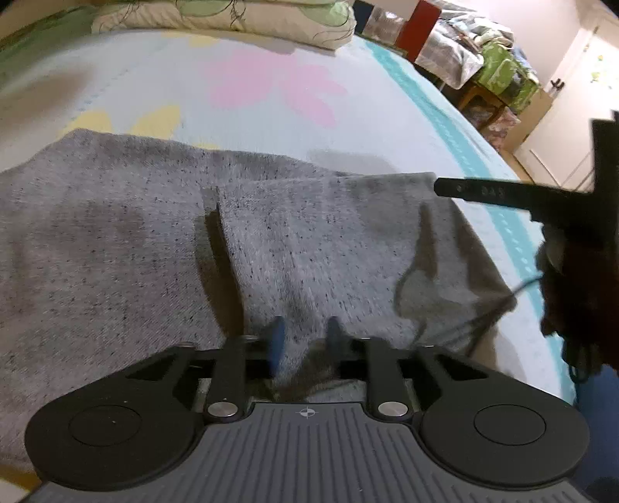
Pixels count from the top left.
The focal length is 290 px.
From where the picture was taken, the spot at (x=179, y=337) is about 0.138 m away.
The spot at (x=139, y=368) is at a depth of 0.074 m.
From where the picture was taken, the spot at (x=315, y=71) is about 0.435 m away.
The scene depth at the spot at (x=291, y=380) is 0.134 m.
From the viewpoint of this photo, the spot at (x=172, y=355) is 0.085 m away.
The distance from the camera to the spot at (x=390, y=36) is 1.022 m.
Relative to the camera, the spot at (x=262, y=362) sits at a depth of 0.090 m.
The actual distance between the spot at (x=390, y=36) and the spot at (x=291, y=380) is close to 1.486 m.
